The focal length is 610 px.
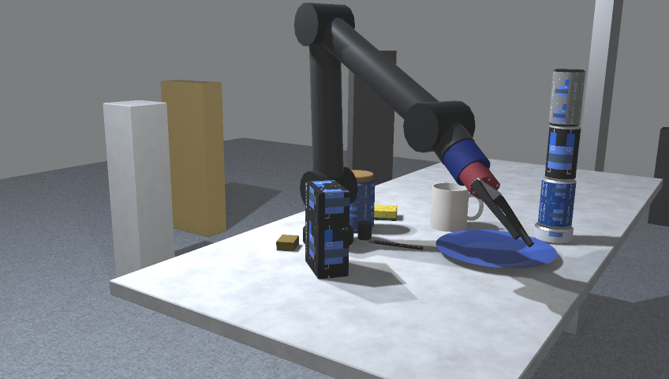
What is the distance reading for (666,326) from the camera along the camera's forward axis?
101.03 inches

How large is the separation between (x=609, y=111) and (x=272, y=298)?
1.85 meters

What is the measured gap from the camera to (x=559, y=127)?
1331 mm

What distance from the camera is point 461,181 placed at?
103.5cm

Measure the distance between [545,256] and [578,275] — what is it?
8.6 cm

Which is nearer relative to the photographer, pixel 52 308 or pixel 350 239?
pixel 350 239

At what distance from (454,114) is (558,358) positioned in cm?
157.8

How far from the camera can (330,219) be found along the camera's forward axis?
113.5cm

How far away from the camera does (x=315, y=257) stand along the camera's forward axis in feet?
3.83

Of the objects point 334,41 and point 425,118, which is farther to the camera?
point 334,41

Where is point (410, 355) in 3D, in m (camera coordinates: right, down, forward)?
(0.110, 0.240, 0.876)

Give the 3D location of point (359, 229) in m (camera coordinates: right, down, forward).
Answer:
(0.057, 0.091, 1.391)

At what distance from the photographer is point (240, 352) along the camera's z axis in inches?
90.82

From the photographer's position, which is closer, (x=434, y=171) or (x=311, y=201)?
(x=311, y=201)

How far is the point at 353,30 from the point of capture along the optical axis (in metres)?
1.23

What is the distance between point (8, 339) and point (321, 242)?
72.23 inches

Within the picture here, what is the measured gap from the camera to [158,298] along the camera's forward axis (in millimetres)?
1067
